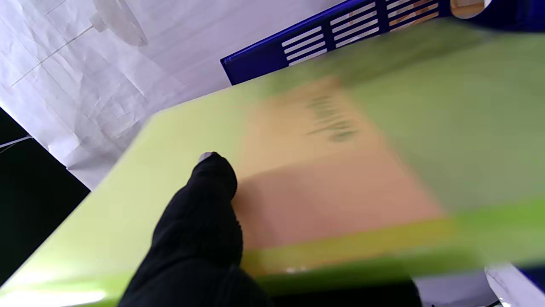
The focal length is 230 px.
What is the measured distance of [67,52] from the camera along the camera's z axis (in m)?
0.53

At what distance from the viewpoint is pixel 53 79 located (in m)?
0.56

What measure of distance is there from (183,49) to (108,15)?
157mm

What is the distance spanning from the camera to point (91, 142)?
2.197ft

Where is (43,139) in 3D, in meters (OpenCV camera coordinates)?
(-0.682, -0.071, 0.697)

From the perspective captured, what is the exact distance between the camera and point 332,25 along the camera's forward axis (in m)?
0.25

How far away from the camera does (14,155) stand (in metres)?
1.93

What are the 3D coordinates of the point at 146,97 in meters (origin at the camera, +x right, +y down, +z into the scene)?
(-0.304, -0.164, 0.583)

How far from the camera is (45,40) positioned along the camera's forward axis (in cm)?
51.1

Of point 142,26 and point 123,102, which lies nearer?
point 142,26

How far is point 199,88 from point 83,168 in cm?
51.0

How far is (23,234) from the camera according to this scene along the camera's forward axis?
1.89 meters

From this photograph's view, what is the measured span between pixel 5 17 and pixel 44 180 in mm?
2221

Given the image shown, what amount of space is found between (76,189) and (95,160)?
191.2 centimetres

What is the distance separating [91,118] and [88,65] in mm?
146

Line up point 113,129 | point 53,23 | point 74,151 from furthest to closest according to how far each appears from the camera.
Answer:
point 74,151
point 113,129
point 53,23

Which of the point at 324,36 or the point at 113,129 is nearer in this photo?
the point at 324,36

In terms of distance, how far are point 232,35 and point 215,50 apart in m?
0.05

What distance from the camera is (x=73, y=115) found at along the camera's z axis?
61.8 centimetres

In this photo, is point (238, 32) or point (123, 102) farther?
point (123, 102)

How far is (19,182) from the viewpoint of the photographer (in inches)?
77.75

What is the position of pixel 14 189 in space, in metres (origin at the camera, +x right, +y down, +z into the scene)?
(-2.142, 0.226, 1.926)

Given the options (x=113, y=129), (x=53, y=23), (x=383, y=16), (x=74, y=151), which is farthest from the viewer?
(x=74, y=151)
